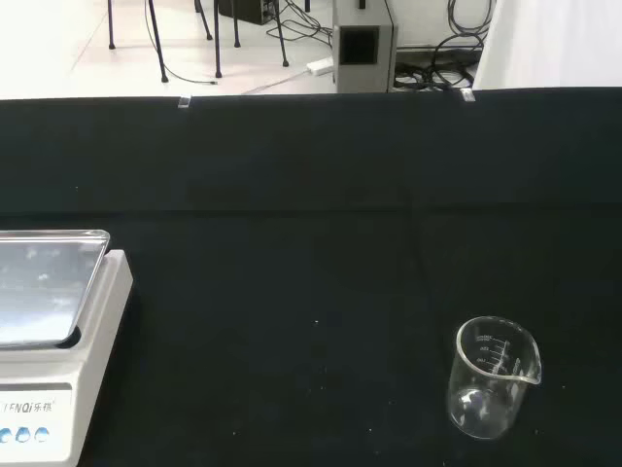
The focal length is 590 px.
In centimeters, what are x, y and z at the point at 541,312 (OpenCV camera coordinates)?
(25.5, 8.8, 66.8)

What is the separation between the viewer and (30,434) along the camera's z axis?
0.51 meters

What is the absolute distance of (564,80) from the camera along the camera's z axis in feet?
4.87

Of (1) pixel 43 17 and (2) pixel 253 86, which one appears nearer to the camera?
(2) pixel 253 86

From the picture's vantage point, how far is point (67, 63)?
2863mm

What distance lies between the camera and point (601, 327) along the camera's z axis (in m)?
0.65

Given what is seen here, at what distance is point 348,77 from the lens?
2.40 m

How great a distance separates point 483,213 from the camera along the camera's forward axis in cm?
80.3

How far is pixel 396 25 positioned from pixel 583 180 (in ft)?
5.22

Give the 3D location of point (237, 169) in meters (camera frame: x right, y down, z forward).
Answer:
(-0.113, -0.096, 0.880)

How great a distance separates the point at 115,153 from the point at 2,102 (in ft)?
0.93

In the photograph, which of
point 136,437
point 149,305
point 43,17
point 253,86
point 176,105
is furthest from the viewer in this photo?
point 43,17

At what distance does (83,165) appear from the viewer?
2.906ft

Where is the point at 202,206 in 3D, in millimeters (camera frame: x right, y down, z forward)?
(-152, -38, 813)

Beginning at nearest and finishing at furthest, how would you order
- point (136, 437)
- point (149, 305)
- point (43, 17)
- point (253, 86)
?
point (136, 437) < point (149, 305) < point (253, 86) < point (43, 17)

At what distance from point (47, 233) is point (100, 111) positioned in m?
0.41

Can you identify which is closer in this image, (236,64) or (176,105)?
(176,105)

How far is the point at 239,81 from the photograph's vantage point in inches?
109.31

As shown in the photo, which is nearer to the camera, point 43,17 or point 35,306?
point 35,306

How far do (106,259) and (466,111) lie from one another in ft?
2.13

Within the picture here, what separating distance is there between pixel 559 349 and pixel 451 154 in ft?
1.24

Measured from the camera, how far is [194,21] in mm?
3275

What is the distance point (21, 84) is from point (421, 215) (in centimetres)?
249.1
